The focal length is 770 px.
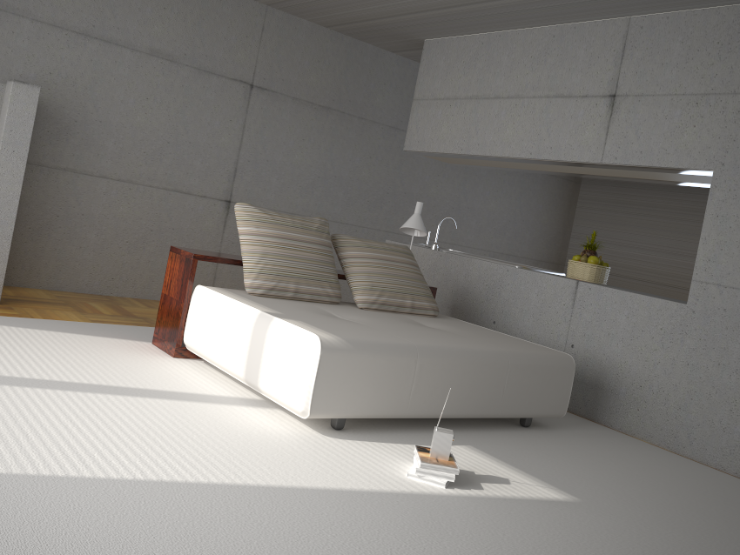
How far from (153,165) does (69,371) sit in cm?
341

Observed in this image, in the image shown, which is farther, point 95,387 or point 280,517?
point 95,387

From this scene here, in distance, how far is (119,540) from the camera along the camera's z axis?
2.51 metres

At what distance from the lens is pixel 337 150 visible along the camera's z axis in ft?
28.1

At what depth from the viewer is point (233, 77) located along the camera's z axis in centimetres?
769

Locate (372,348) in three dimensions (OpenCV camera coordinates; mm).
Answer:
(12, 383, 4206)

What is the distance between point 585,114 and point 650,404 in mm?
2348

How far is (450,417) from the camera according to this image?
4685 mm

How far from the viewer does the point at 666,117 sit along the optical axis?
5.61m

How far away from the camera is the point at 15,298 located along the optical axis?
627 cm

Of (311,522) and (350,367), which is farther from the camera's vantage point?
(350,367)

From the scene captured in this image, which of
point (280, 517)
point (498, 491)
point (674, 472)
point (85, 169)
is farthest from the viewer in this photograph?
point (85, 169)

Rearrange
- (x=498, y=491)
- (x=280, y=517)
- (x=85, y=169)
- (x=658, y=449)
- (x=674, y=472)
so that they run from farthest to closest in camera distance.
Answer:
1. (x=85, y=169)
2. (x=658, y=449)
3. (x=674, y=472)
4. (x=498, y=491)
5. (x=280, y=517)

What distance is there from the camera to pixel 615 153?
5.93m

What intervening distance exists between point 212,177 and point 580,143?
3.65m

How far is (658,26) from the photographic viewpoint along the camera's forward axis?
5737 mm

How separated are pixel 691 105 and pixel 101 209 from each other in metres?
5.14

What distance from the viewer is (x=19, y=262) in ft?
22.4

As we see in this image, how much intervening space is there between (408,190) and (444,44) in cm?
210

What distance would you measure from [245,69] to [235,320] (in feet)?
12.9

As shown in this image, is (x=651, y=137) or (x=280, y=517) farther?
(x=651, y=137)

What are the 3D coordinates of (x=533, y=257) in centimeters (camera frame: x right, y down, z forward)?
(230, -28, 1082)

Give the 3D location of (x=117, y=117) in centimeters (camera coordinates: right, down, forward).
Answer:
(-234, -148, 709)
